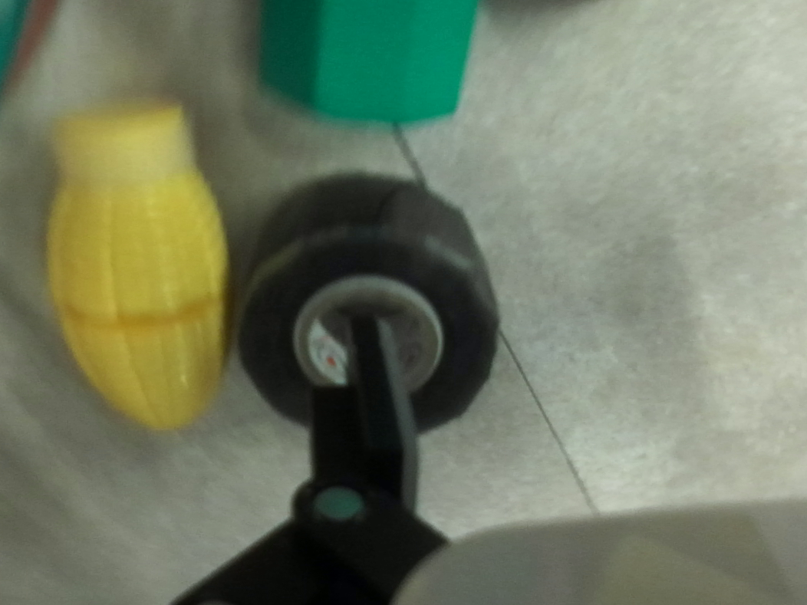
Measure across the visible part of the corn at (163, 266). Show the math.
True size ≈ 3.7 cm
Endpoints: (46, 266), (228, 266)
Size in the image = 228 - 46 = 182 px
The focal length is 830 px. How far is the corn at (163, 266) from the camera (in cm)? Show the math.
Depth = focal length * true size / size in the image = 830 * 3.7 / 182 = 16.9 cm
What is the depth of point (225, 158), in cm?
18.5
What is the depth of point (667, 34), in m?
0.16
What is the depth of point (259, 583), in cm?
10.2
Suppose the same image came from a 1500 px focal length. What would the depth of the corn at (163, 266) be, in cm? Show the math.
Depth = focal length * true size / size in the image = 1500 * 3.7 / 182 = 30.5 cm
